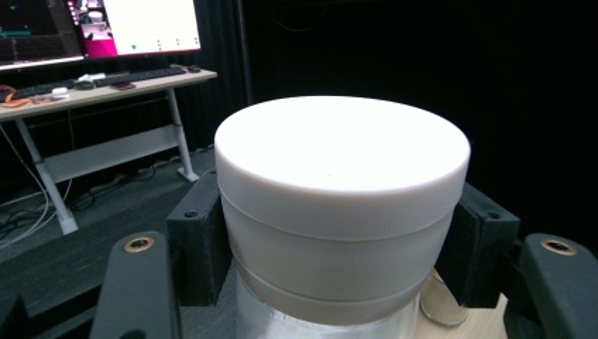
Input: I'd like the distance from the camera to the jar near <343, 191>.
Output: Approximately 5.6 cm
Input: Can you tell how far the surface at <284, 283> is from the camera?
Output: Approximately 6.9 cm
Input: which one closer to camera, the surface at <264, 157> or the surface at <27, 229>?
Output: The surface at <264, 157>
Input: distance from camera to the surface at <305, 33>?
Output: Approximately 125.4 cm
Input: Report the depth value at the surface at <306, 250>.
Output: Approximately 6.2 cm
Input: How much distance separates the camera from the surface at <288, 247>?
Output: Approximately 6.3 cm
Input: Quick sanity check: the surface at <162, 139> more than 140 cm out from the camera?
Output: Yes
